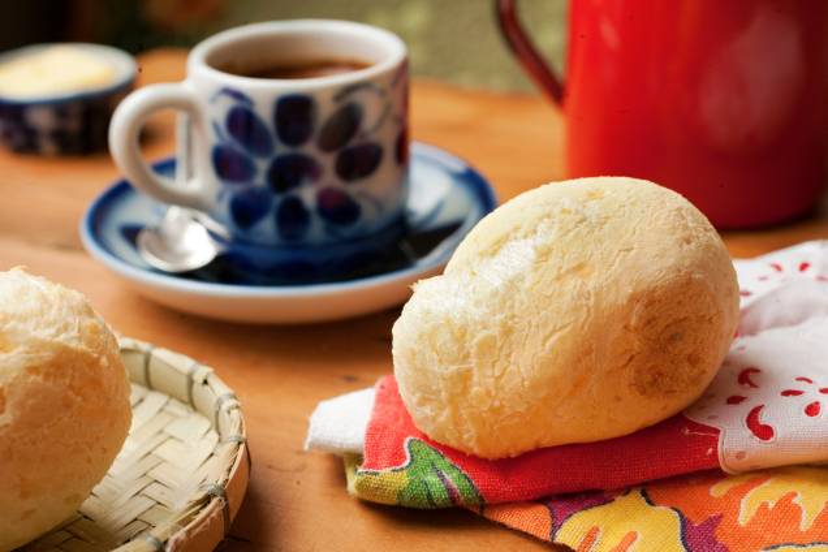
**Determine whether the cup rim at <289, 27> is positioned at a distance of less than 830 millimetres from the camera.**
Yes

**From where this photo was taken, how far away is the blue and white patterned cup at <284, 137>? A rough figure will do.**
442 millimetres, roughly.

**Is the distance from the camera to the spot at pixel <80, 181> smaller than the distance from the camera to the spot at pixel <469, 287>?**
No

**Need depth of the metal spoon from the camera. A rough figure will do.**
About 465 millimetres from the camera.

